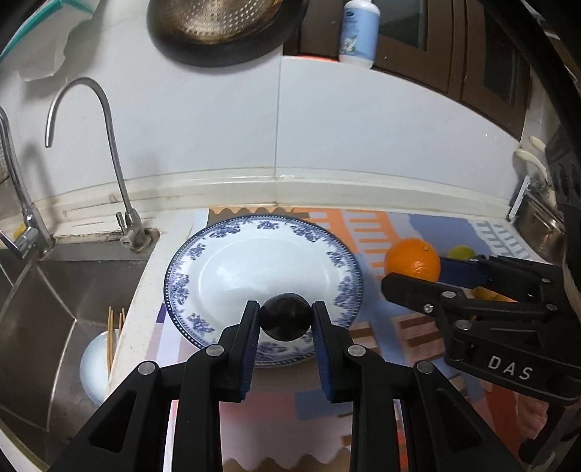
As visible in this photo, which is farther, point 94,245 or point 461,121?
point 461,121

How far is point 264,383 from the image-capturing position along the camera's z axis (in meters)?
0.16

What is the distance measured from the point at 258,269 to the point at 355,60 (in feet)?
1.13

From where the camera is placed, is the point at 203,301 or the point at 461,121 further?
the point at 461,121

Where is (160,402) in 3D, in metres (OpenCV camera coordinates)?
(-0.043, 0.055, 0.052)

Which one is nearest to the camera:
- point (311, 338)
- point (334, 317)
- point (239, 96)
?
point (311, 338)

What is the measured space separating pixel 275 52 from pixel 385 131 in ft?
0.71

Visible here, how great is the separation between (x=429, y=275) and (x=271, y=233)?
0.714ft

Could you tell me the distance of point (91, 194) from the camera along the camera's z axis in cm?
31.6

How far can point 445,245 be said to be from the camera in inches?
13.02

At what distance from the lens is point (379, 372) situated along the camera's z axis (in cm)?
6.3

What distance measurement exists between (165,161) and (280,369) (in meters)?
0.34

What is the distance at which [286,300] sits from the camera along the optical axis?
0.375 ft

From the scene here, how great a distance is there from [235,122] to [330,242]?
222mm

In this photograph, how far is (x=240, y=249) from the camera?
11.08 inches

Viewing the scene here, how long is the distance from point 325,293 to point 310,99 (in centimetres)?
27.1

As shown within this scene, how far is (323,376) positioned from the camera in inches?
2.96

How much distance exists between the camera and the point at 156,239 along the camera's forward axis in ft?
1.01

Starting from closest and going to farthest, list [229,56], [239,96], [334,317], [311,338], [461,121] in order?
[311,338]
[334,317]
[229,56]
[239,96]
[461,121]

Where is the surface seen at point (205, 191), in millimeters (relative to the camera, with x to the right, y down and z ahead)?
(-138, -74, 354)

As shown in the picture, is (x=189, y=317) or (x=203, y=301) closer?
(x=189, y=317)

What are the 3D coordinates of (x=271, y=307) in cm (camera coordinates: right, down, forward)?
(-0.9, 3.6, 11.1)

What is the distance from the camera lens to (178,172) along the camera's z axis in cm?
34.1
